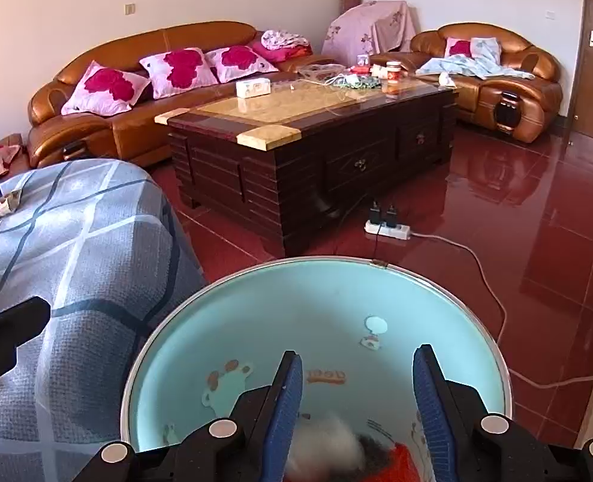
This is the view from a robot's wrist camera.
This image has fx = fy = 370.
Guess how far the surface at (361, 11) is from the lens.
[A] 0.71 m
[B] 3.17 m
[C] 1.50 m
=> [B]
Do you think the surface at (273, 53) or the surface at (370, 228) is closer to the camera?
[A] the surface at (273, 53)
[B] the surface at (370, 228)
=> [B]
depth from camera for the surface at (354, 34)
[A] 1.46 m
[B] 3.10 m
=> [B]
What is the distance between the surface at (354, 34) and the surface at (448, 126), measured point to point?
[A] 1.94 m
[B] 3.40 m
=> [A]
